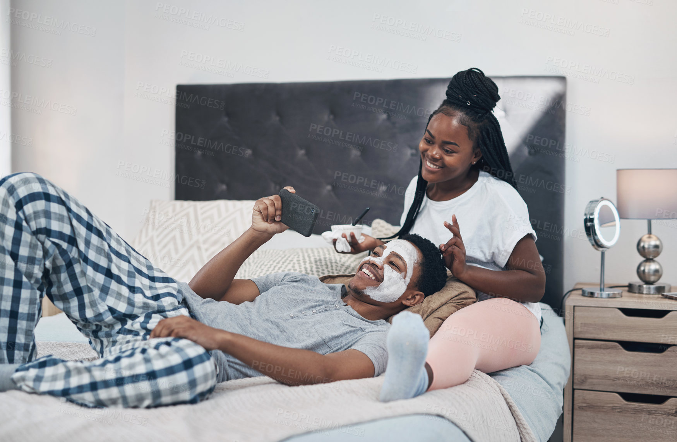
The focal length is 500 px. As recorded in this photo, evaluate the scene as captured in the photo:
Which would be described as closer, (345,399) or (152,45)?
(345,399)

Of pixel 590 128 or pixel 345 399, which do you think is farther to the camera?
pixel 590 128

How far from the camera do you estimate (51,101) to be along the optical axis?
9.16 ft

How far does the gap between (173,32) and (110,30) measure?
0.37 meters

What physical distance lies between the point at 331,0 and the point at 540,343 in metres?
1.96

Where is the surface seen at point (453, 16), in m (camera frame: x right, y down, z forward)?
(0.56, -1.01, 2.44)

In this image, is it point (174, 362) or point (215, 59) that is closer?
point (174, 362)

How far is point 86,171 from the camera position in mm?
2859

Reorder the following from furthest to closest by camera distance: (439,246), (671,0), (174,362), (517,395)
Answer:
(671,0)
(439,246)
(517,395)
(174,362)

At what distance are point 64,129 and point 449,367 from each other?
2.61m

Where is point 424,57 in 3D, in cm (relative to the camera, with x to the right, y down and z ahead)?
(43, -81, 248)

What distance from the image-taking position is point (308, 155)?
2.58 meters

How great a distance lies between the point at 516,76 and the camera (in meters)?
2.32

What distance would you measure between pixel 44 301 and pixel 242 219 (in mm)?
1010

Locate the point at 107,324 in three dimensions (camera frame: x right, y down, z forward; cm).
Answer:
(-52, 23, 112)

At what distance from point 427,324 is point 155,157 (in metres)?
2.12

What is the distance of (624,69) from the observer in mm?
2275

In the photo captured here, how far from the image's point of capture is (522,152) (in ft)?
7.61

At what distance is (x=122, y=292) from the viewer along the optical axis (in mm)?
1131

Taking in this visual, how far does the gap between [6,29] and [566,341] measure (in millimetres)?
3128

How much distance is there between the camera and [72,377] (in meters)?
0.91

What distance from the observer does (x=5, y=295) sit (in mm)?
987

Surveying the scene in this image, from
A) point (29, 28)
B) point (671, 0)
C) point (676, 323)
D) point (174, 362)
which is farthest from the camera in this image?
point (29, 28)
